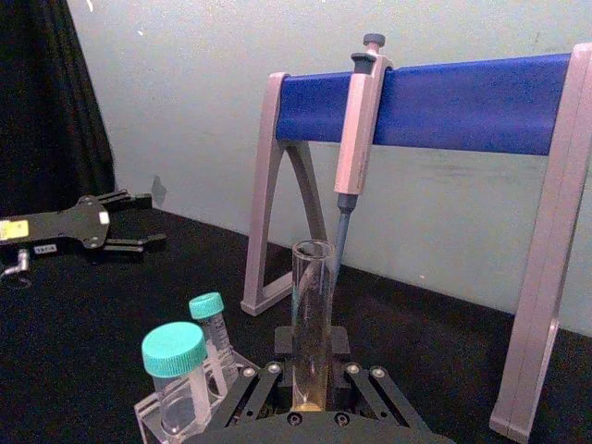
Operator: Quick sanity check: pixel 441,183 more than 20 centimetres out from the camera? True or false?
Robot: true
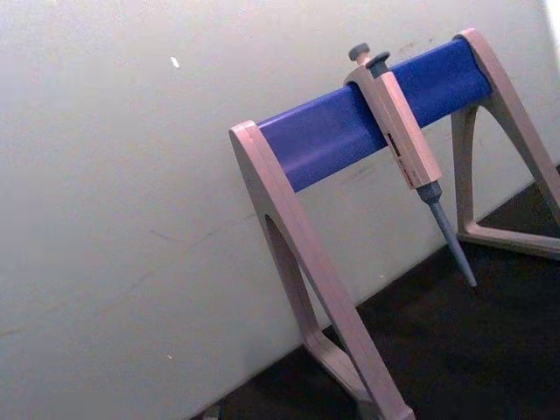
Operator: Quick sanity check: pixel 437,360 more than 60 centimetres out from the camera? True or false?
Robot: false
